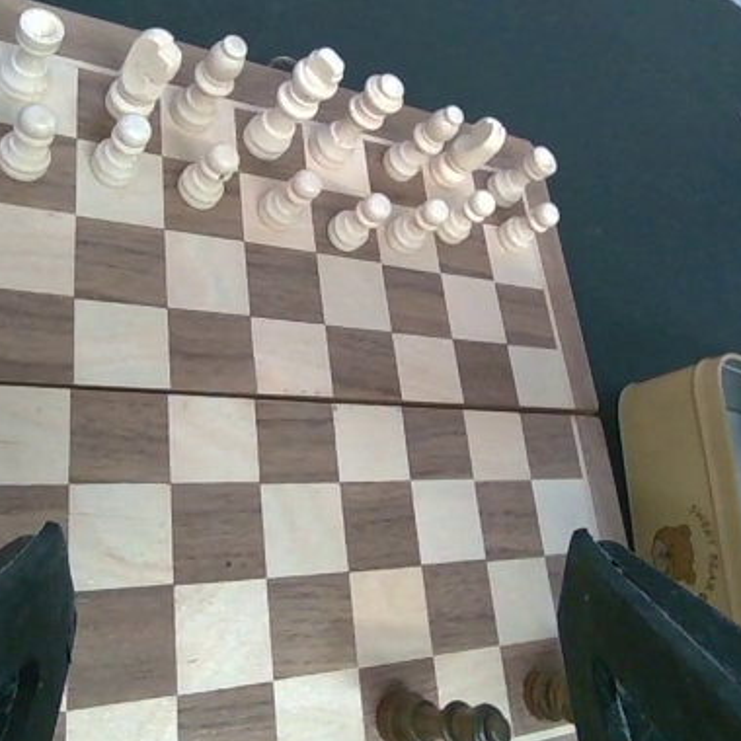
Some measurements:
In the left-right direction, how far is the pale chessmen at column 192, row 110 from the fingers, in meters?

left: 0.048 m

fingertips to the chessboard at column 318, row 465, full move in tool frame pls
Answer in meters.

left: 0.001 m / down: 0.089 m / forward: 0.144 m

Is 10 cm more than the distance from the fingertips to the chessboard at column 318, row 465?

nope

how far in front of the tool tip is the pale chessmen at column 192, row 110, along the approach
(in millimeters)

approximately 213 mm

